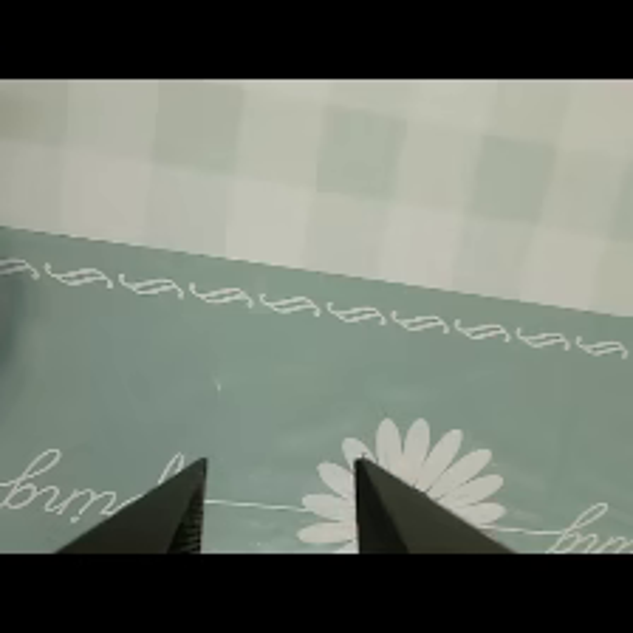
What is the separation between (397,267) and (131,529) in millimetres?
236

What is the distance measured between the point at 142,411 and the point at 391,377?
136 mm

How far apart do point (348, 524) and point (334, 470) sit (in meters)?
0.036

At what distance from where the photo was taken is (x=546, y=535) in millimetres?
392

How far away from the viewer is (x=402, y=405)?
1.183 feet

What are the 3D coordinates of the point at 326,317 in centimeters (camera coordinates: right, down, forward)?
(2.7, -1.8, 34.3)

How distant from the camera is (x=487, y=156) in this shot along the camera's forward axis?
1.085ft

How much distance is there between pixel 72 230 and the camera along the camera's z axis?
1.042ft

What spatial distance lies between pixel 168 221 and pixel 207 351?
0.228ft

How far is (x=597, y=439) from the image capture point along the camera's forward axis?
1.245 ft

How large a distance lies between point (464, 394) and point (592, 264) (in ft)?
0.319

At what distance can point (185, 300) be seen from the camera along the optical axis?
333mm

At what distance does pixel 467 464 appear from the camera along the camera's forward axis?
37.4cm

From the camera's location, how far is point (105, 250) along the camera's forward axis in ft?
1.056

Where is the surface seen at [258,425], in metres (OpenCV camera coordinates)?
(-0.009, 0.040, 0.354)

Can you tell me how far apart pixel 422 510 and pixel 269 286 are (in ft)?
0.653

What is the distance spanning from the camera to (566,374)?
367 millimetres

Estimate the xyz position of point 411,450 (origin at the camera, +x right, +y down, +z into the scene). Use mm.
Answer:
(77, 56, 368)
